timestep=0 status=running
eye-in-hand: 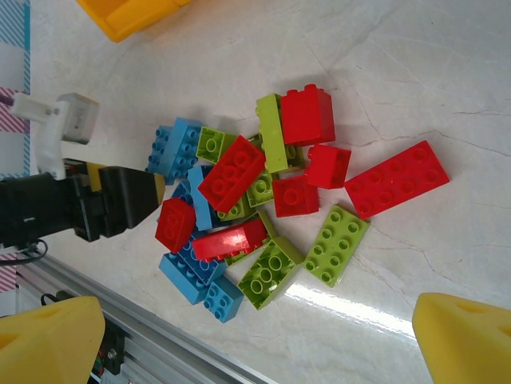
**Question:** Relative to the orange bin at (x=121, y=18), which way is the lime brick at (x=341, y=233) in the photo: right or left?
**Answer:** right

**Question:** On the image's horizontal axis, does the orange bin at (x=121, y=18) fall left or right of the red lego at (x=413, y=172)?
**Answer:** left

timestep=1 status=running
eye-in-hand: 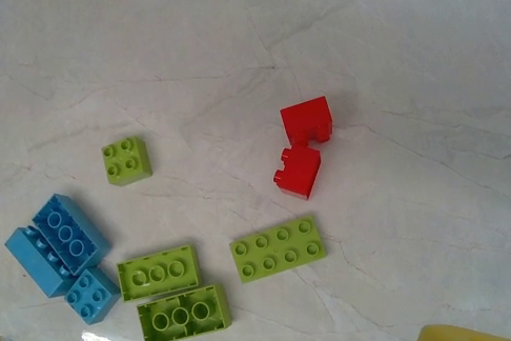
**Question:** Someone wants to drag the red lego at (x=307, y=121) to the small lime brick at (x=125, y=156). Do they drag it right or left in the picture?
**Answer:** left

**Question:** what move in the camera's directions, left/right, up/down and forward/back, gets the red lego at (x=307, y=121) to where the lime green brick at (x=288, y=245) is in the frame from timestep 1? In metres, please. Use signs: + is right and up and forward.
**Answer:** [-0.010, -0.086, 0.014]

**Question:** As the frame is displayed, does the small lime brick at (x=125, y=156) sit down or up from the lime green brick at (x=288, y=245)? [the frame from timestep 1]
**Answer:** up

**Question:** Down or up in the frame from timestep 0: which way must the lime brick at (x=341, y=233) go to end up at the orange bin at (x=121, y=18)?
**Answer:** up

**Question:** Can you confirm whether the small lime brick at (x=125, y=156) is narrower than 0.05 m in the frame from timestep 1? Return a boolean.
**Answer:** True

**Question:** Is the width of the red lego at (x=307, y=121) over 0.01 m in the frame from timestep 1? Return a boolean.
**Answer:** True

